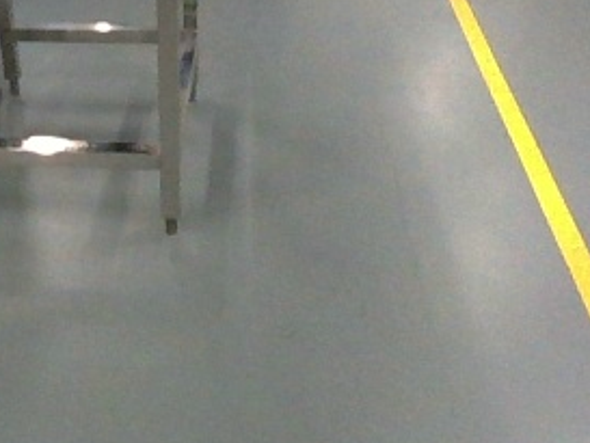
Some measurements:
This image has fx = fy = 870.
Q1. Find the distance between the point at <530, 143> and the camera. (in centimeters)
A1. About 216.1 cm.

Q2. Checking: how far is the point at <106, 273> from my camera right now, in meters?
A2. About 1.650 m.

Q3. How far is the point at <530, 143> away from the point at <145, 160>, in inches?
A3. About 39.1 in.

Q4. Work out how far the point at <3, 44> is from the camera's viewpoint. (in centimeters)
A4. About 209.6 cm.

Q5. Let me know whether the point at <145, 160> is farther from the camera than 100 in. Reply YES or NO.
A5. NO.

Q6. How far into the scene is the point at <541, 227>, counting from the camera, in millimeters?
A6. About 1866 mm.

